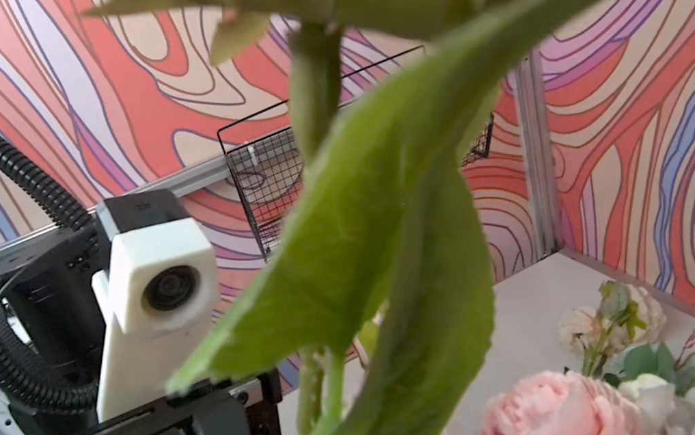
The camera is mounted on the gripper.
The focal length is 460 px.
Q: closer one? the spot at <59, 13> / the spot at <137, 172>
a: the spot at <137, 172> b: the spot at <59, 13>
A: b: the spot at <59, 13>
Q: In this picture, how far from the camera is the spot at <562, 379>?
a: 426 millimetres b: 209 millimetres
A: b: 209 millimetres
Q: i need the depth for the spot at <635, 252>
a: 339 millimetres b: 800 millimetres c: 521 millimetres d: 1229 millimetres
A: b: 800 millimetres
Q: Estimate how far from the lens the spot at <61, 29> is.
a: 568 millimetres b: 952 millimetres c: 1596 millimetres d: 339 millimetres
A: a: 568 millimetres
